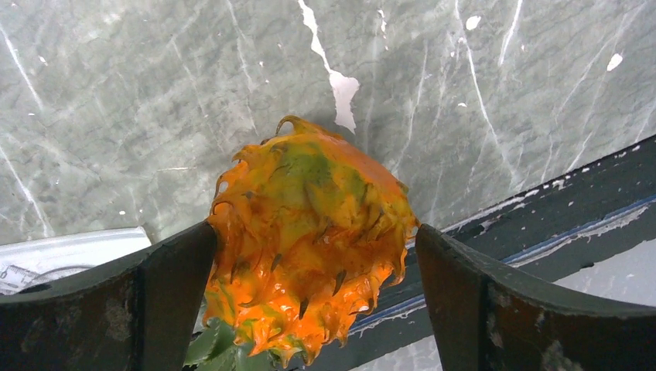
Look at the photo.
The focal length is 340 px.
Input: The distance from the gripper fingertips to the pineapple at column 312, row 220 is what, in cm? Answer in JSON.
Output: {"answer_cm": 2.2}
